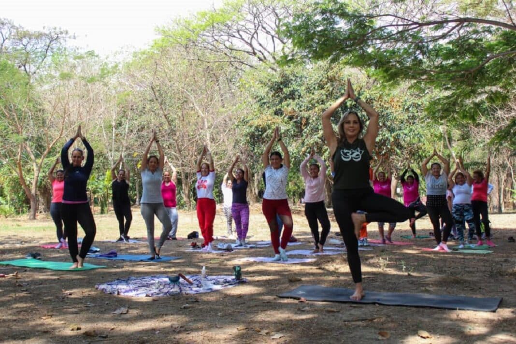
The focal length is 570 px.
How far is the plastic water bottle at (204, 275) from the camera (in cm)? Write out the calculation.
Opposite edges: (203, 266), (204, 288)
Physical size ≈ 29.2 cm
Apparent size = √((204 - 203)² + (288 - 266)²) = 22 px
Depth = focal length · physical size / apparent size = 570 · 29.2 / 22 = 756.5 cm
